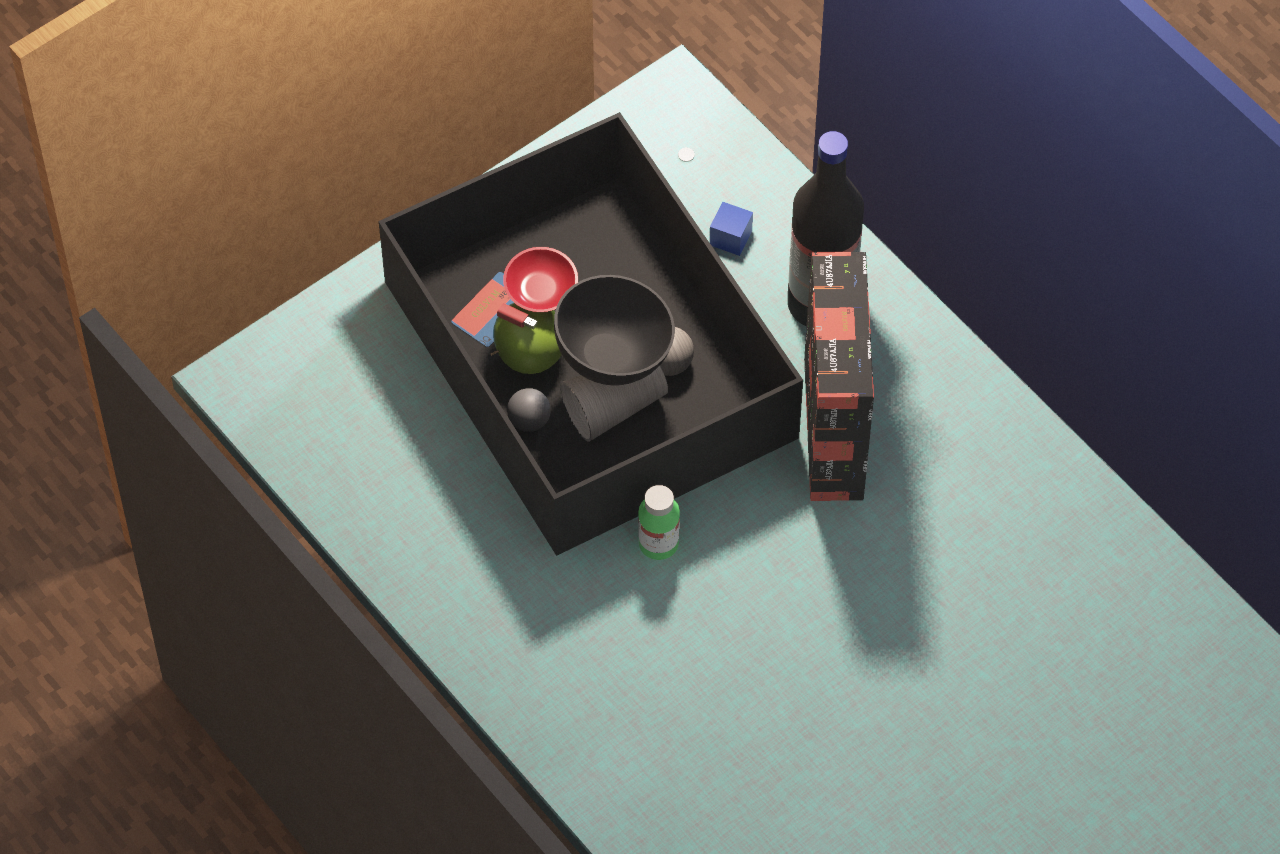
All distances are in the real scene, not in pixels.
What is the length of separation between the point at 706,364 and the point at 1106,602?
51.4 centimetres

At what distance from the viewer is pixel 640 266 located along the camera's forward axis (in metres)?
4.249

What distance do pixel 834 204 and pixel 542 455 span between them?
0.420 m

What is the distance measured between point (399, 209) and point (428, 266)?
0.395m

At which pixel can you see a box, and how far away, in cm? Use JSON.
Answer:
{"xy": [838, 376], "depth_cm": 392.8}

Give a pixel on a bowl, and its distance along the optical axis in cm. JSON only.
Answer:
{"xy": [613, 329], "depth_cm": 412.3}

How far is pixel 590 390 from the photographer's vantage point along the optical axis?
408.4 centimetres

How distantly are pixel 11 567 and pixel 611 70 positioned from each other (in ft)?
3.529

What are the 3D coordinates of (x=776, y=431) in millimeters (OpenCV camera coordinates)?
(147, 5, 4096)

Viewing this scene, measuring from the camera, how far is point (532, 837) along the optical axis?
12.083ft

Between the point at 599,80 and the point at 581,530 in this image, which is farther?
the point at 599,80

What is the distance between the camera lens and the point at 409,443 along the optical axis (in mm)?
4133

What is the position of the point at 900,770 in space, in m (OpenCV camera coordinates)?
(0.269, 0.354, 3.930)

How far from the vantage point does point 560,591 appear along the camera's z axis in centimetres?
403.9

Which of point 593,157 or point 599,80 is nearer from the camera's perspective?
point 593,157

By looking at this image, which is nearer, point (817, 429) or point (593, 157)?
point (817, 429)

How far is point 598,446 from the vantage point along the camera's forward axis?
412.8 centimetres

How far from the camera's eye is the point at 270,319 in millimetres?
4216

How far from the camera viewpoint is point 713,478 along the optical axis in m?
4.107
